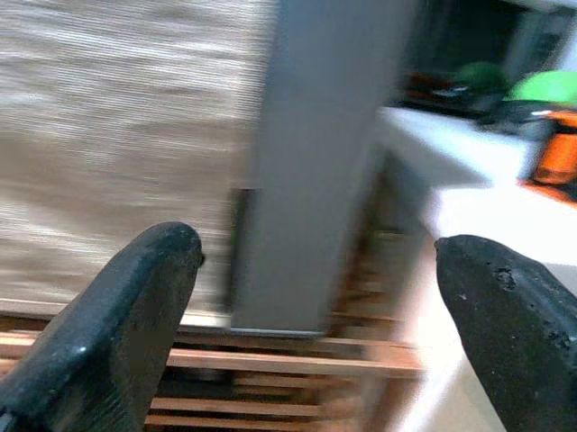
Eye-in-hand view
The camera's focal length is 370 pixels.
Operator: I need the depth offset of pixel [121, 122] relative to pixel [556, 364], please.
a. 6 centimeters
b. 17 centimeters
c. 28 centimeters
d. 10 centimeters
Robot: b.
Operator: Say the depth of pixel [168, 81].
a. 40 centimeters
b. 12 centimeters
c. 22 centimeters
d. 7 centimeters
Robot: c.
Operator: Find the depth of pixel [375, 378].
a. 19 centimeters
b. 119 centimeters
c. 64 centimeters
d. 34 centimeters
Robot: d.
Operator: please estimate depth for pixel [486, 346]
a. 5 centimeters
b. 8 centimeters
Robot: b.
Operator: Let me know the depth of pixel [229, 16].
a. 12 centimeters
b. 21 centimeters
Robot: b.
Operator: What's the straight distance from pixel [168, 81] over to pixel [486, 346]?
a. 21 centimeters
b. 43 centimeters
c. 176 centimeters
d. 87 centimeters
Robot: a.
